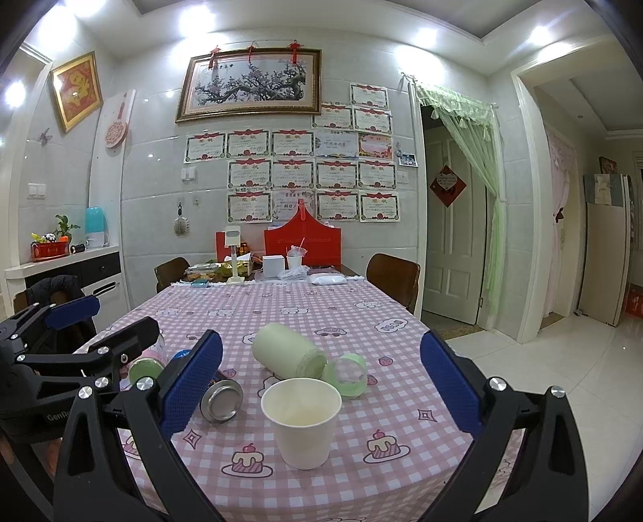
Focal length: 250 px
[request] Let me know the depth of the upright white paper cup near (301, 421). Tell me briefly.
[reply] 22.7 centimetres.
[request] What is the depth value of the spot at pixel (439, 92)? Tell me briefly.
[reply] Roughly 144.9 centimetres from the viewpoint.
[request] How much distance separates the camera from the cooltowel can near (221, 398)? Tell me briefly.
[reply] About 24.6 centimetres from the camera.
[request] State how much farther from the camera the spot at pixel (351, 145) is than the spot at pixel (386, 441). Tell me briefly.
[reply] Something like 123.5 centimetres.
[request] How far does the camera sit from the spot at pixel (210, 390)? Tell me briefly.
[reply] Depth: 23.9 centimetres.
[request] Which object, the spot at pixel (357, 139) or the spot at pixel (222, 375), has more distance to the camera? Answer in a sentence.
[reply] The spot at pixel (357, 139) sits farther back.
